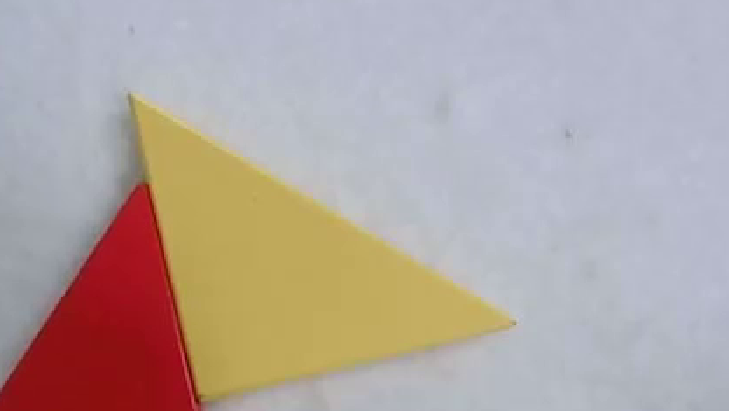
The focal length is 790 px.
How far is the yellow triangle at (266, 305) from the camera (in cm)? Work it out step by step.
True span: about 4.3 cm
Edge pixels: (212, 398), (325, 206)
Apparent span = sqrt((325 - 212)^2 + (398 - 206)^2) = 223 px
Depth = focal length * true span / apparent span = 790 * 4.3 / 223 = 15.2 cm
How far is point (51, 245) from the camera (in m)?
0.16
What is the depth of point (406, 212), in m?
0.16
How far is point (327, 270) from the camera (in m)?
0.15
